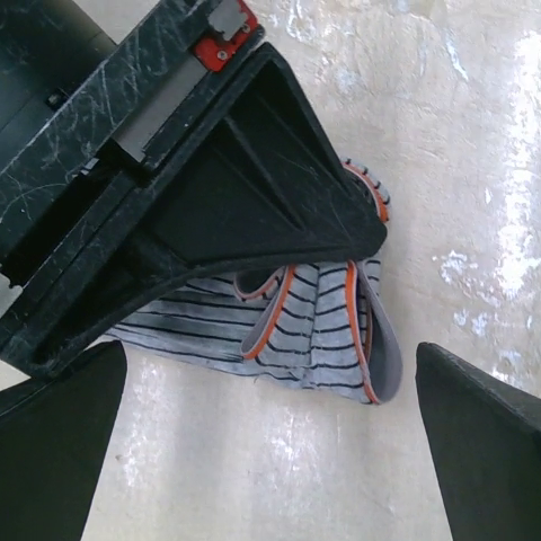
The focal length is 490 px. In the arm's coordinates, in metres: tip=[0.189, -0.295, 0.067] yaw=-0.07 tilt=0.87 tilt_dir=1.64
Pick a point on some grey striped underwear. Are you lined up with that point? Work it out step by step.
Grey striped underwear: pixel (287, 324)
Going straight down, the gripper lands at: (285, 341)
Gap right in the picture ≈ 0.002 m
Gap up in the picture ≈ 0.006 m
Picture right, in the arm's axes = (cos(yaw), sin(yaw)) = (cos(-0.07), sin(-0.07)) = (0.998, -0.070)
Picture up, in the arm's axes = (-sin(yaw), cos(yaw)) = (0.070, 0.998)
Move = gap right · picture right + gap up · picture up = 0.002 · (0.998, -0.070) + 0.006 · (0.070, 0.998) = (0.002, 0.006) m
Target = tip + move = (0.189, -0.295) + (0.002, 0.006) = (0.191, -0.289) m
Length of the move = √(0.002² + 0.006²) = 0.006 m
Lined up (within 0.02 m)? 0.006 < 0.02, so yes
